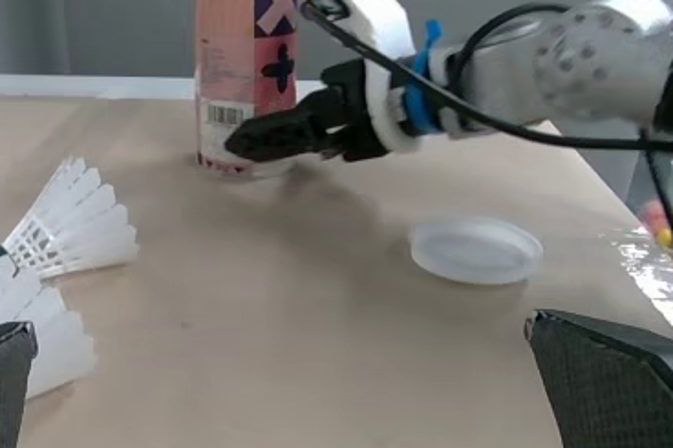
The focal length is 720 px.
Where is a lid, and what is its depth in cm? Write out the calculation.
Location: (461, 249)
Opposite edges: (412, 251), (542, 251)
Apparent span = 542 − 412 = 130 px
Physical span ≈ 7.1 cm
Distance from the camera = focal length × physical span ÷ apparent span = 720 × 7.1 ÷ 130 = 39.3 cm
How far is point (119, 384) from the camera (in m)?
0.29
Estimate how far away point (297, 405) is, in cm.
27.5
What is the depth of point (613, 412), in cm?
8.1
